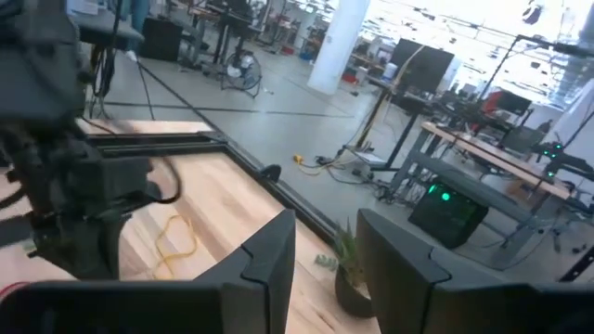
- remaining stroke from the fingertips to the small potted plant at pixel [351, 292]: 0.262 m.
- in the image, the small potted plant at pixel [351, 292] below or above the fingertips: Below.
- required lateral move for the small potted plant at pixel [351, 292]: Right.
